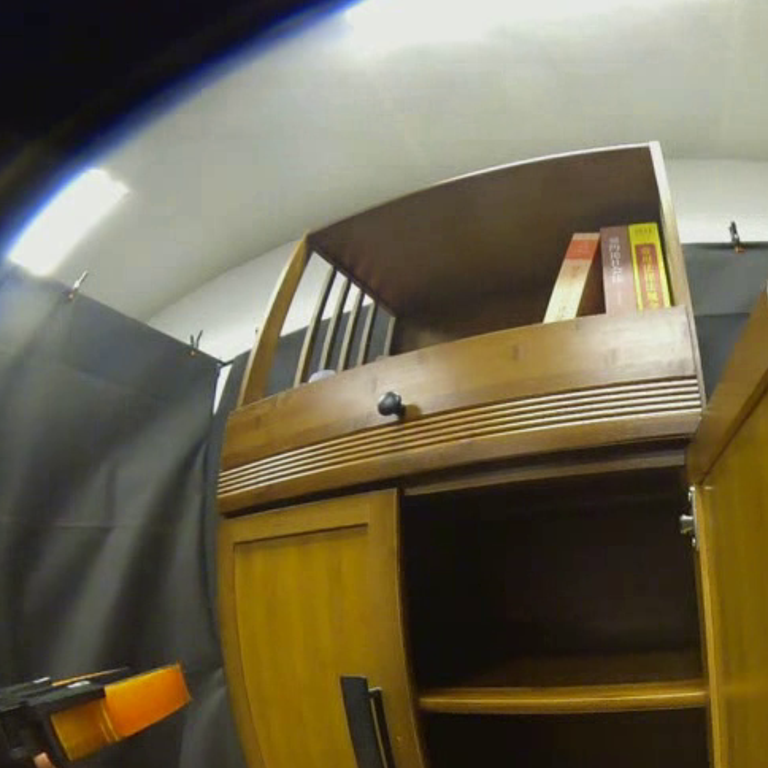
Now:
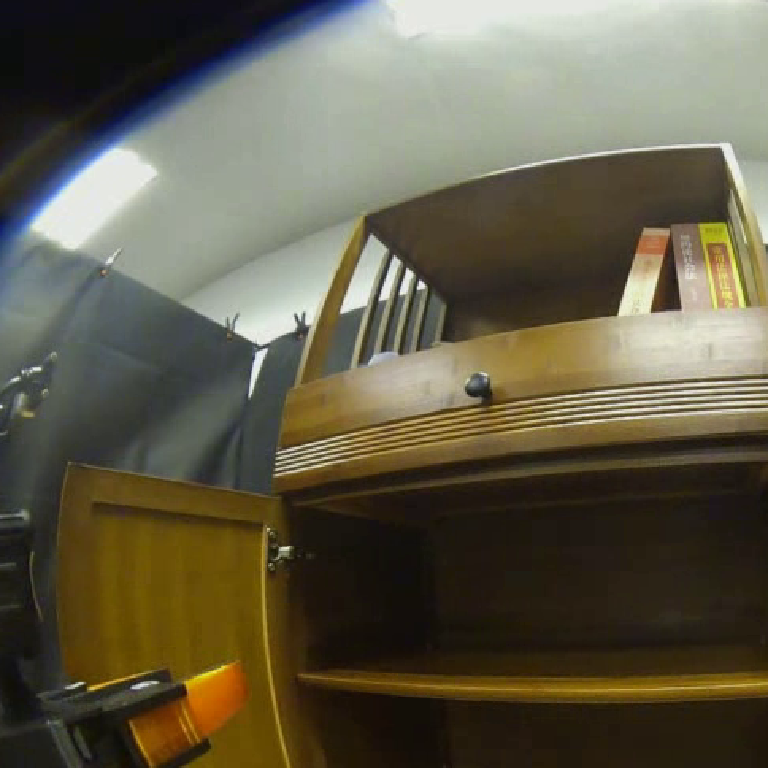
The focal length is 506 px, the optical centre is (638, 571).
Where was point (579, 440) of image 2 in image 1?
[487, 452]
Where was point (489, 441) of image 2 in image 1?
[409, 457]
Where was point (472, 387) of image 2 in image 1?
[384, 405]
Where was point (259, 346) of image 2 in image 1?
[223, 363]
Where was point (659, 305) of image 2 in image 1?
[585, 310]
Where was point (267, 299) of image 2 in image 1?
[231, 315]
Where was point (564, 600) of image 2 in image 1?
[510, 608]
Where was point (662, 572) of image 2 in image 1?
[604, 577]
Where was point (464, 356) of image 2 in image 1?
[385, 374]
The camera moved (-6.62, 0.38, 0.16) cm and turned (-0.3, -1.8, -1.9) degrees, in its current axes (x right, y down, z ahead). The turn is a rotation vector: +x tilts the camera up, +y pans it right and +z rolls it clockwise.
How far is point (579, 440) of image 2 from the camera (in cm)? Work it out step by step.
Match in image 1: (487, 452)
Lens distortion: too large to triangulate
Depth ≈ 42.9 cm
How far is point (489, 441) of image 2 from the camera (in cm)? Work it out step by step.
Match in image 1: (409, 457)
Lens distortion: too large to triangulate
Depth ≈ 44.1 cm
